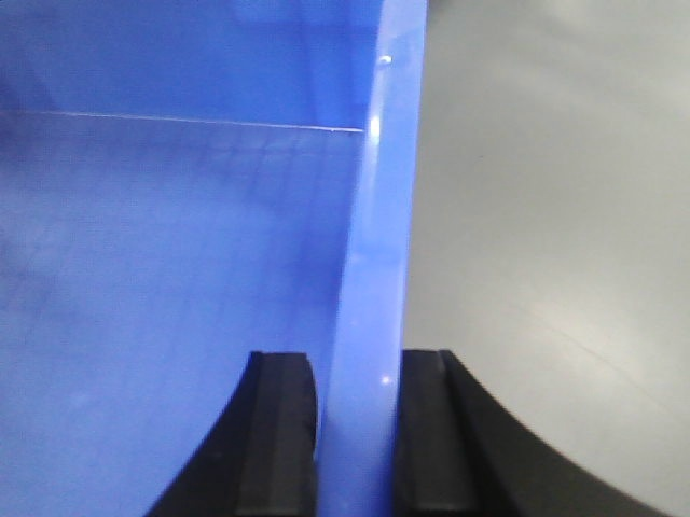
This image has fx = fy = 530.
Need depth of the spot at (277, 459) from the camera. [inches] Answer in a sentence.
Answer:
The spot at (277, 459) is at a depth of 3 inches.
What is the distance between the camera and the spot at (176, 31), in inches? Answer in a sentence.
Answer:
The spot at (176, 31) sits 14 inches from the camera.
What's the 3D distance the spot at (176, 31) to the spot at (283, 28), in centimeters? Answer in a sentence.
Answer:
The real-world distance between the spot at (176, 31) and the spot at (283, 28) is approximately 7 centimeters.
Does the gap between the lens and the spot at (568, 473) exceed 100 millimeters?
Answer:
No.
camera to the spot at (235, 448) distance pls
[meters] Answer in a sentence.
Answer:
Measured from the camera, the spot at (235, 448) is 0.08 meters away.
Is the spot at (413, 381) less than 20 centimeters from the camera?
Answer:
Yes.
